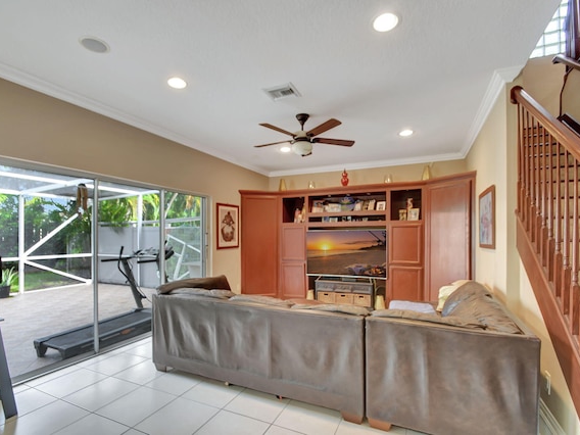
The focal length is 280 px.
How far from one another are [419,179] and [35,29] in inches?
212

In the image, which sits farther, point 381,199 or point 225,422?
point 381,199

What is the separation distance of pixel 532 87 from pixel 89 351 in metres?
5.60

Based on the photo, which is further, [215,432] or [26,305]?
[26,305]

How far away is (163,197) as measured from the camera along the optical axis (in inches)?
164

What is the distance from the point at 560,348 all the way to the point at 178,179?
4476 mm

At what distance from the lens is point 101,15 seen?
6.19 feet

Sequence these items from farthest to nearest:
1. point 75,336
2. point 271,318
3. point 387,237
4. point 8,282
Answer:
point 387,237, point 75,336, point 8,282, point 271,318

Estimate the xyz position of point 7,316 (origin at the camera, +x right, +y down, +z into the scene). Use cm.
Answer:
(-275, 96, 280)

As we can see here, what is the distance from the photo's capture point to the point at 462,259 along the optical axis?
4.07m

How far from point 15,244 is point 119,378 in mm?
1628

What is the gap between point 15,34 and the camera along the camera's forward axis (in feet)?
6.87

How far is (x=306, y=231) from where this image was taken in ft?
18.8

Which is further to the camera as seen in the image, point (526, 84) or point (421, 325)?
point (526, 84)

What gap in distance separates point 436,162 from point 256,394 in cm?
478

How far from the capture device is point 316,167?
6075 mm

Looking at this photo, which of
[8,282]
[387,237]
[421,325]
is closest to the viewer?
[421,325]

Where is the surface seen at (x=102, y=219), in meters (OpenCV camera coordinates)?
(-2.27, 0.02, 3.46)

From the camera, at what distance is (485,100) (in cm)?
290

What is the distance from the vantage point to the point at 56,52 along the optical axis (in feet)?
7.55

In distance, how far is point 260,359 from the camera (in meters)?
2.29

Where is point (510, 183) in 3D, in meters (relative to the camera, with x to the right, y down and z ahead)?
(1.98, -0.31, 2.44)

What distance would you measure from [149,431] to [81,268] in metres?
2.12
